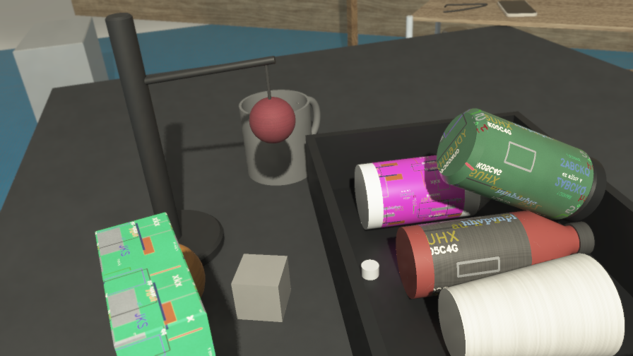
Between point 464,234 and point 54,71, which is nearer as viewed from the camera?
point 464,234

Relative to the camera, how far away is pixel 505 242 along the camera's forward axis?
44.1 cm

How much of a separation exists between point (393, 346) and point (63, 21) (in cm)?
264.4

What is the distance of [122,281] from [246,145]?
42.5cm

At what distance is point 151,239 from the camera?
10.56 inches

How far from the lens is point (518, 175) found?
0.433 m

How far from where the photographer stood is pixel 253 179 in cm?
67.5

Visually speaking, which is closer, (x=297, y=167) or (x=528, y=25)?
(x=297, y=167)

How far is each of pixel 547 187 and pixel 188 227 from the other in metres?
0.358

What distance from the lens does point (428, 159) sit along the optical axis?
0.545 m

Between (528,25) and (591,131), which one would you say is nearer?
(591,131)

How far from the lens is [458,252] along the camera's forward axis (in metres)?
0.436

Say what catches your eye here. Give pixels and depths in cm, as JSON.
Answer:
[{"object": "bottle", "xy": [409, 193], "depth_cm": 52.4}, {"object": "block", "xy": [261, 287], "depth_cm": 43.9}, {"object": "mug", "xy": [285, 154], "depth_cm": 63.9}, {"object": "cup", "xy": [535, 311], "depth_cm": 36.1}]

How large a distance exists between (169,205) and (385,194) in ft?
0.709

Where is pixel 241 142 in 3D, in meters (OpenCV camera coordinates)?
(-0.111, -0.053, 0.775)

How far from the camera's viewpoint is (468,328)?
0.360 meters

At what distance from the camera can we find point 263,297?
44.4 centimetres

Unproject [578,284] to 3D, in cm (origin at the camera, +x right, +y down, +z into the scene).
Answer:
(18.4, 7.5, 36.8)
